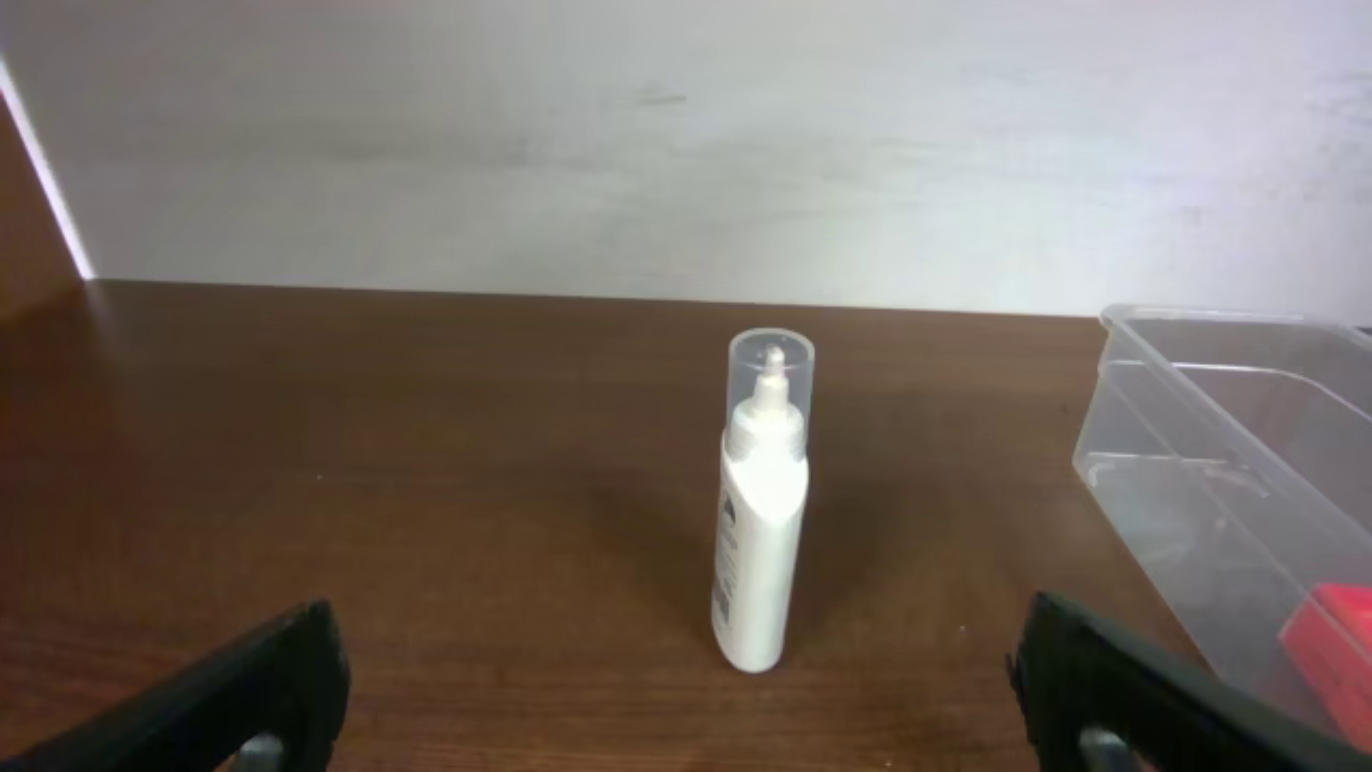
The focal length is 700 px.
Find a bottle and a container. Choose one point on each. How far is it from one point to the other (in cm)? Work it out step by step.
Bottle: at (764, 468), depth ≈ 24.5 cm
Container: at (1223, 459), depth ≈ 29.0 cm
Offset in the image plane ≈ 19.8 cm
Depth offset = 29.0 - 24.5 = 4.5 cm
Distance = √(offset in the image plane² + depth offset²) = √(19.8² + 4.5²) = 20.3 cm
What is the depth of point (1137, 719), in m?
0.07
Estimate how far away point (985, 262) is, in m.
0.60
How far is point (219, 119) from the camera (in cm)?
55.5
